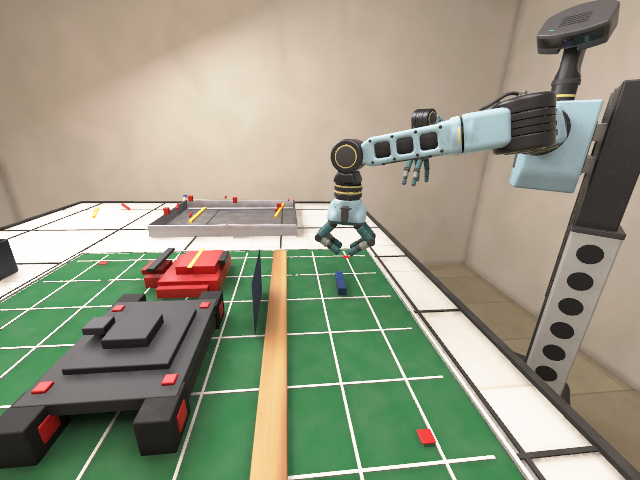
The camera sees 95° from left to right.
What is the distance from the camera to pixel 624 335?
146.4cm

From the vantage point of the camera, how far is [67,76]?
1.934 m

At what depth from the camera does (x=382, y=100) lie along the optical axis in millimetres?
2196

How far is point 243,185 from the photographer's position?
7.542 ft

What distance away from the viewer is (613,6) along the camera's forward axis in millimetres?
696

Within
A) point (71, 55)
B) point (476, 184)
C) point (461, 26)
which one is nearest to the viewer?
point (71, 55)

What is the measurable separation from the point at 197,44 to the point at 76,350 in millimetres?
2178

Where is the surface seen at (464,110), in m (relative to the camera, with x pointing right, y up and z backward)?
(1.135, 1.017, -2.286)

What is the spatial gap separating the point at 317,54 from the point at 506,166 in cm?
163.8

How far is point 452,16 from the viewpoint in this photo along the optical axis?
2057 millimetres

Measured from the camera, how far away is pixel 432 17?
2.046 m

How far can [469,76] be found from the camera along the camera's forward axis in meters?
2.205

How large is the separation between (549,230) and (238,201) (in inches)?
76.14

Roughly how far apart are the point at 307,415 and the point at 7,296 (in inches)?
27.99

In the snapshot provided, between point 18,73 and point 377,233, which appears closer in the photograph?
point 377,233

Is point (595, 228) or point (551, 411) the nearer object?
point (551, 411)

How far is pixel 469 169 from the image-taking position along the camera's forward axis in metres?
2.456

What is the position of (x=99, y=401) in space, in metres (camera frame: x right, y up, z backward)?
(-0.256, -0.188, -0.338)

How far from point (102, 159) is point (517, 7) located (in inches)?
125.52

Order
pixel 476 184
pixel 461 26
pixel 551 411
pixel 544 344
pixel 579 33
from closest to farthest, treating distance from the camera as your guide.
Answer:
pixel 551 411
pixel 579 33
pixel 544 344
pixel 461 26
pixel 476 184

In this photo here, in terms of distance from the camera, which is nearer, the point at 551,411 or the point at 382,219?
the point at 551,411

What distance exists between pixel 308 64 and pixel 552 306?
2.023 m

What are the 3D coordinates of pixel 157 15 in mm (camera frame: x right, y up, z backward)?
(-1047, 1446, -1876)
